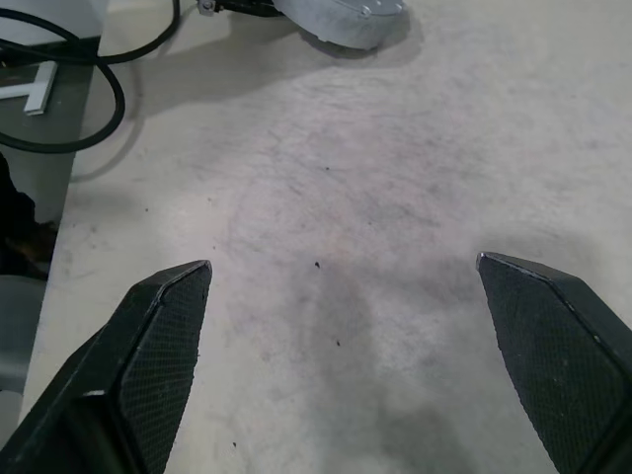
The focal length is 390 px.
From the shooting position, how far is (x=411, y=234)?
0.627 ft

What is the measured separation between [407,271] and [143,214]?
13.8cm

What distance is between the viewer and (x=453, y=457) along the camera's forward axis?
5.55 inches

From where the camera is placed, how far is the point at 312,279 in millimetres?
181

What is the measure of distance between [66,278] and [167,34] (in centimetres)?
20.1

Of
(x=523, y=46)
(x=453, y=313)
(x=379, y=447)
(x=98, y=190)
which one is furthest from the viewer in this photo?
(x=523, y=46)

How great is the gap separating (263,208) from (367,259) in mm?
60

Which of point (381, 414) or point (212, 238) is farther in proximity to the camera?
point (212, 238)

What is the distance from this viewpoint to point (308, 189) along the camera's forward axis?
20.9 centimetres

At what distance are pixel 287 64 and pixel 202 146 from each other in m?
0.088

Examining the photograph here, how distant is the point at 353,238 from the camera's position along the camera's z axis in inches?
7.54

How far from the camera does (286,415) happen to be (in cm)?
15.1

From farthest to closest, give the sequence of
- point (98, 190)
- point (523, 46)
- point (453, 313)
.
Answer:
point (523, 46) > point (98, 190) > point (453, 313)

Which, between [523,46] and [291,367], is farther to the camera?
[523,46]

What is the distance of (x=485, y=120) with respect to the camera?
230 mm

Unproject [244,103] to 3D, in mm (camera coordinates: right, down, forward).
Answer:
(-41, -85, 246)

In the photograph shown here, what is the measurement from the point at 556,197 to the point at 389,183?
0.086m

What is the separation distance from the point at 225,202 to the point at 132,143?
7.6 cm

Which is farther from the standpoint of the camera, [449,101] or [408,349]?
[449,101]

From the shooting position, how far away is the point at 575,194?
200 millimetres

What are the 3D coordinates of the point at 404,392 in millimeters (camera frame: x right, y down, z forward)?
(38, 62, 154)

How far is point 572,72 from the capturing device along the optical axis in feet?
0.818

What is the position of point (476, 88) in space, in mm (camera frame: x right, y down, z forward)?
(106, -94, 245)
